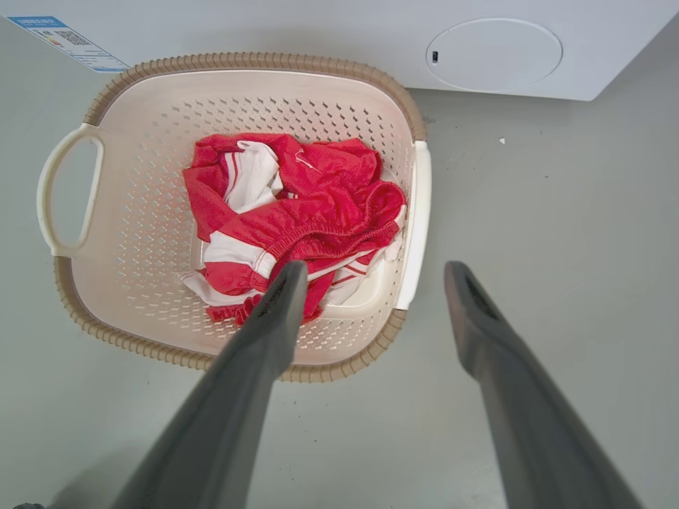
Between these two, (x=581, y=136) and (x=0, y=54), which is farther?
(x=0, y=54)

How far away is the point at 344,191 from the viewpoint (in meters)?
0.356

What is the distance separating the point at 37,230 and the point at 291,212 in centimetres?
41.6

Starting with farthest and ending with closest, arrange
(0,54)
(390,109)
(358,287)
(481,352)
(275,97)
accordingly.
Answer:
(0,54), (358,287), (275,97), (390,109), (481,352)

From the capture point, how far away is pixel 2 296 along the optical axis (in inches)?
20.57

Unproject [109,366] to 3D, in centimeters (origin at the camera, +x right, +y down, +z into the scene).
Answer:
(-29.2, 14.3, 46.2)

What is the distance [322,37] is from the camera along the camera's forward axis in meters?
0.311

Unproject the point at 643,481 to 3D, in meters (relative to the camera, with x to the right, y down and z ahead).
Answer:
(0.302, 0.227, 0.311)

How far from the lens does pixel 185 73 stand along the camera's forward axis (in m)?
0.307

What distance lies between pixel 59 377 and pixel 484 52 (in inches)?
24.80

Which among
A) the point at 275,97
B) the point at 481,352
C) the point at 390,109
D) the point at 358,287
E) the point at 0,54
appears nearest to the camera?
the point at 481,352

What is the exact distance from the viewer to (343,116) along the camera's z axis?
13.19 inches

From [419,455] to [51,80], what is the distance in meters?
0.729

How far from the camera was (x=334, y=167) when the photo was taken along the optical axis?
0.363 m

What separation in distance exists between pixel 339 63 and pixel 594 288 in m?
0.332

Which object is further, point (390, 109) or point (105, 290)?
point (105, 290)

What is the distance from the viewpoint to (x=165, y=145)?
1.266 feet

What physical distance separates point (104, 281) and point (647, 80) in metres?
0.588

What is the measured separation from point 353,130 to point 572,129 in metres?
0.241

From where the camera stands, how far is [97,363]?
0.467 metres

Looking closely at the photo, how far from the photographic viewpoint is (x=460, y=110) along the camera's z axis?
0.389 metres

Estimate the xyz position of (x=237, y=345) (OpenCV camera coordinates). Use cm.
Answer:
(-2.3, 2.0, 8.1)

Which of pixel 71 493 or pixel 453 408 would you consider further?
pixel 71 493
